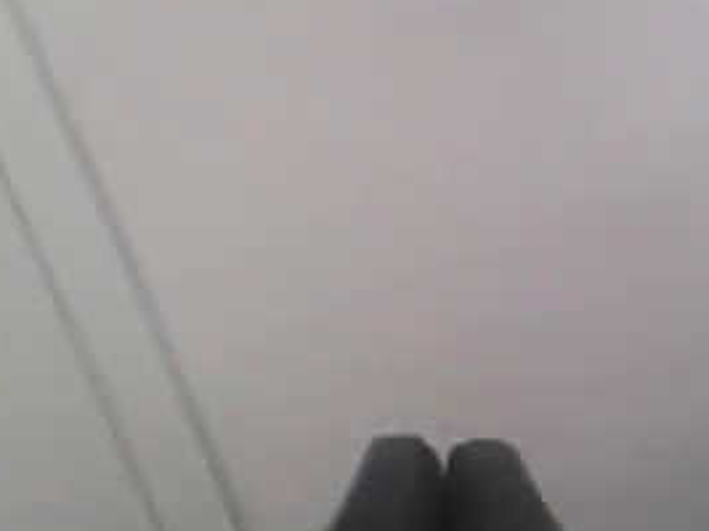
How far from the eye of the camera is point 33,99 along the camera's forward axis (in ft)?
2.851

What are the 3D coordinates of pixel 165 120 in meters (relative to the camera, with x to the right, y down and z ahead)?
(-0.124, -0.096, 0.868)

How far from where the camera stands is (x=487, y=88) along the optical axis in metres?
0.851

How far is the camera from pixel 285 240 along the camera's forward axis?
885 millimetres

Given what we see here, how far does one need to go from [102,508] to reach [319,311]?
21.0 centimetres

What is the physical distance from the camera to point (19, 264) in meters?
0.896

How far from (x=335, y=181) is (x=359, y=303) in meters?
0.086

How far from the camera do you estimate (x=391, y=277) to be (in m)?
0.889

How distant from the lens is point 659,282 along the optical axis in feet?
2.891

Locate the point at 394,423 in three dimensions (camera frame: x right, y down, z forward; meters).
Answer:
(0.028, 0.110, 0.921)

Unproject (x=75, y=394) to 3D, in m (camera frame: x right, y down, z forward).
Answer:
(-0.190, 0.087, 0.919)

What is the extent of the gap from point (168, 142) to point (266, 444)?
8.81 inches

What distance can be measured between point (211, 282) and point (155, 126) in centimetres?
11.2

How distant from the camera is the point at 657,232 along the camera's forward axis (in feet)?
2.858

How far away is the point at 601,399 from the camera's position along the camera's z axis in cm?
91.0

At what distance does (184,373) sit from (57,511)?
0.136 m

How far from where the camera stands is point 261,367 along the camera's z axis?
2.992 feet
